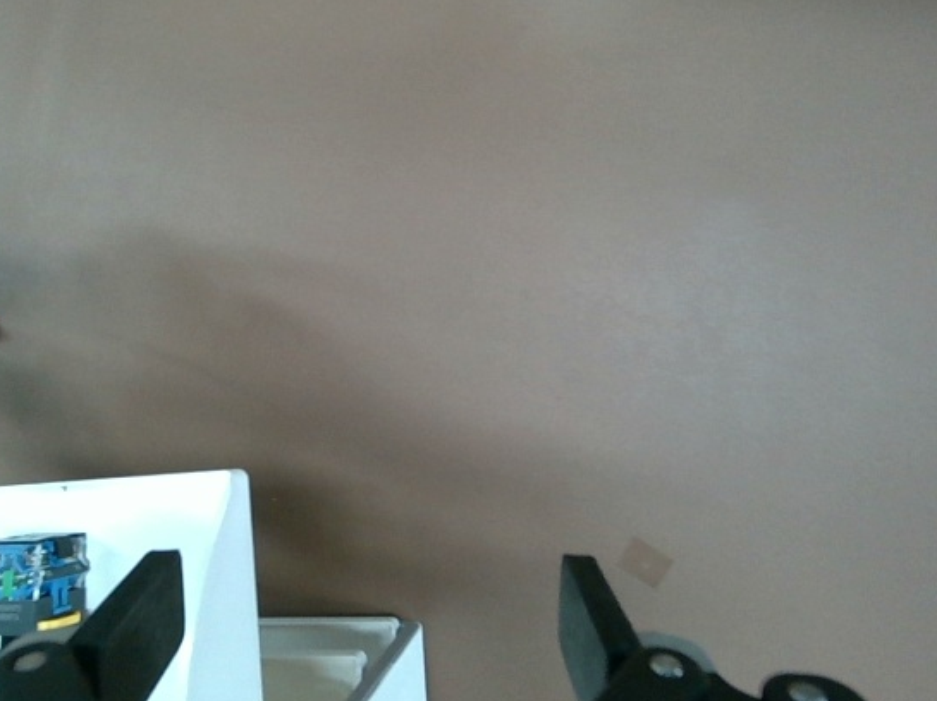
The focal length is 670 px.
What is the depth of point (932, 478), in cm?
41.2
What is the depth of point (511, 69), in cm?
49.2
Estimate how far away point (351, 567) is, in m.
0.496
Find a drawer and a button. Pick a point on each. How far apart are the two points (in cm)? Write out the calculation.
Drawer: pixel (124, 535), depth ≈ 30.5 cm
Button: pixel (30, 585), depth ≈ 28.6 cm
Offset in the image plane ≈ 3.7 cm
Depth offset = 30.5 - 28.6 = 1.9 cm
Straight-line distance = √(offset in the image plane² + depth offset²) = √(3.7² + 1.9²) = 4.2 cm
